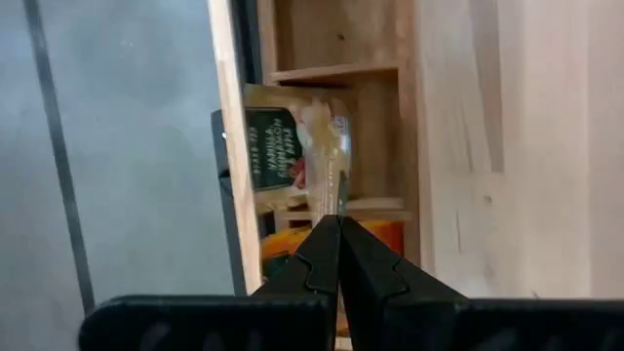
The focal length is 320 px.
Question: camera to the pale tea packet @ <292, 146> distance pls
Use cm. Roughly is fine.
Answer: The camera is 17 cm from the pale tea packet @ <292, 146>.

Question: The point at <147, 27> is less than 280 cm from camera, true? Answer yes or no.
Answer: yes

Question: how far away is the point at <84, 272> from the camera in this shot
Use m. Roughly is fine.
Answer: That's 1.39 m.

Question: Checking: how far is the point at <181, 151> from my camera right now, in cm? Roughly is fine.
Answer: Roughly 119 cm.

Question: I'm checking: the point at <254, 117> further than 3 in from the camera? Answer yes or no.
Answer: yes

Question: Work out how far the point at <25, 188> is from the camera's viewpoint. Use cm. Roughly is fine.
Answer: About 142 cm from the camera.

